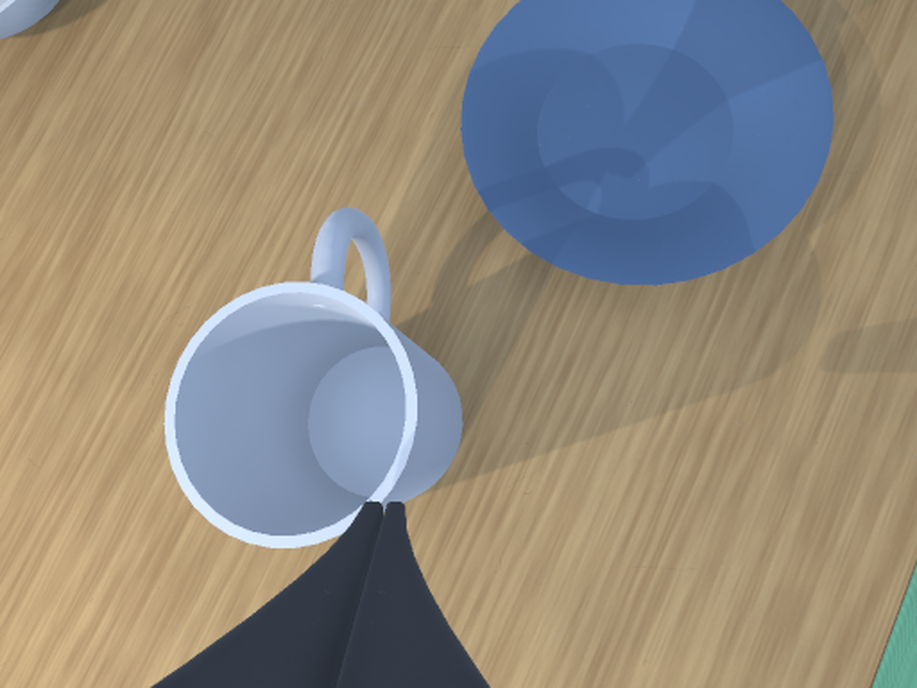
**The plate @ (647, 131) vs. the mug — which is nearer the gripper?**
The mug

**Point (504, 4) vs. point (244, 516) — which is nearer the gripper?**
Point (244, 516)

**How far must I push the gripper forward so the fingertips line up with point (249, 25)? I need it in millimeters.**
187 millimeters

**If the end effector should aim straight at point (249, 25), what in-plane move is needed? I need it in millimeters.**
Left: 85 millimeters, up: 174 millimeters

